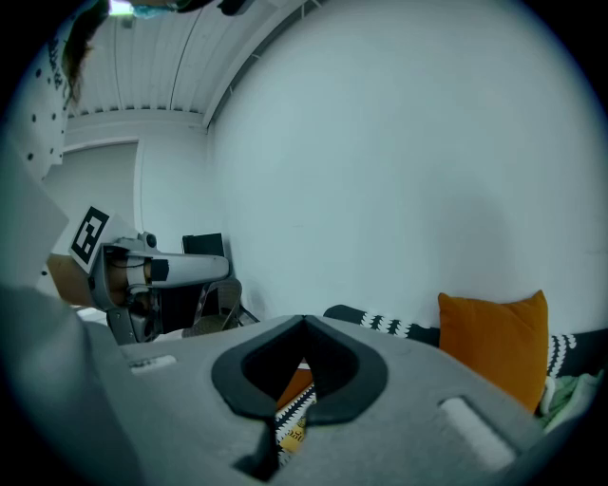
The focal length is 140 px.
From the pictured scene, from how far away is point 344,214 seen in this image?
534 millimetres

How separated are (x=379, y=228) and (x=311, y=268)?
0.37 m

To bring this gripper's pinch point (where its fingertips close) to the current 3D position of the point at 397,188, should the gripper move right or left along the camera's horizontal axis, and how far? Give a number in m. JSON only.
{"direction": "right", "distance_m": 0.297}

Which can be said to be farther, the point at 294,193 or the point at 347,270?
the point at 294,193

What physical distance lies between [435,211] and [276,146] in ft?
2.70

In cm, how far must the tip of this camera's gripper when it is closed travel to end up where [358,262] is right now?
46.9

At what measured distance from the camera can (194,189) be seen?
1603mm

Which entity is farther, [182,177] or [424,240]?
[182,177]

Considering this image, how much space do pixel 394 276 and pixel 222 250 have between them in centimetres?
151.6

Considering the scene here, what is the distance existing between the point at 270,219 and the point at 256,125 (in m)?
0.73

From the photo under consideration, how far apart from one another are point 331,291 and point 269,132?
99.6 cm

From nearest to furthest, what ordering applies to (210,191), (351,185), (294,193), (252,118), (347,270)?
(351,185) → (347,270) → (294,193) → (252,118) → (210,191)

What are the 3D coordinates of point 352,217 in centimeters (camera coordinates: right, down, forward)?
(17.8, -10.1, 51.3)

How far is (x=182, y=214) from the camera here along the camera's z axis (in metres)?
1.53

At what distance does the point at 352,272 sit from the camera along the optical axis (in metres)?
0.55

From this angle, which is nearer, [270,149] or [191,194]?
[270,149]

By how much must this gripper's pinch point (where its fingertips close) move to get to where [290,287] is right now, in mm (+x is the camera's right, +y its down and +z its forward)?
(-81, 202, 739)

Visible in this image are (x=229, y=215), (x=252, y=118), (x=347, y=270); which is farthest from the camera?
(x=229, y=215)

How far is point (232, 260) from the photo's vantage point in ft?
4.97

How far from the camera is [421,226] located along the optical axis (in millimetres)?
360

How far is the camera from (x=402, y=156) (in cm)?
35.4

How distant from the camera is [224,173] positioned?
1345mm

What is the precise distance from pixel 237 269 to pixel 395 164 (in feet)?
5.06

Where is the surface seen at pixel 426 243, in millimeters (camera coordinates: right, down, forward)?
(363, -5, 356)

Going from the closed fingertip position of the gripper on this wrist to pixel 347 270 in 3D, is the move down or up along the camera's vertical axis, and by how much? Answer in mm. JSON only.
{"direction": "down", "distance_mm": 49}

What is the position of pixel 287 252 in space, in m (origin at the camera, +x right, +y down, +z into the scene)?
(-0.099, 0.040, 0.806)

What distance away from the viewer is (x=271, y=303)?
105.9cm
